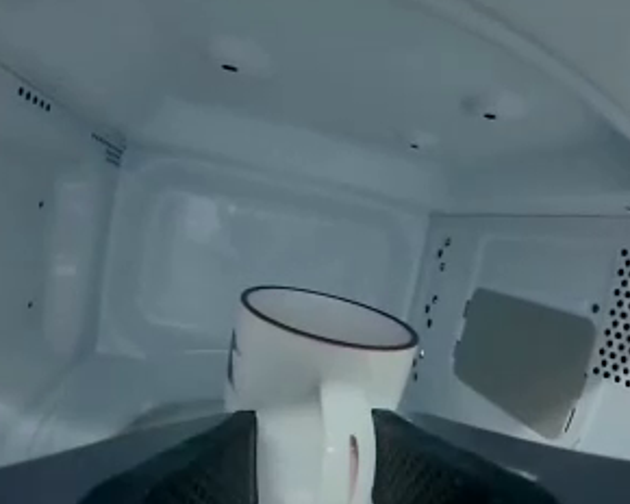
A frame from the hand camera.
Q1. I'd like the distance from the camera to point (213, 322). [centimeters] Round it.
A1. 27 centimeters

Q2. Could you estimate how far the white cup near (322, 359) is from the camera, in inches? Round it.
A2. 4 inches

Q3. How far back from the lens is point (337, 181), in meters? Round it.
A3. 0.27 meters

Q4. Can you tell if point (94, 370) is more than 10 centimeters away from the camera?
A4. Yes

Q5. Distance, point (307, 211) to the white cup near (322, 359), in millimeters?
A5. 195 millimeters

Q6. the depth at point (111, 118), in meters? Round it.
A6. 0.19 meters

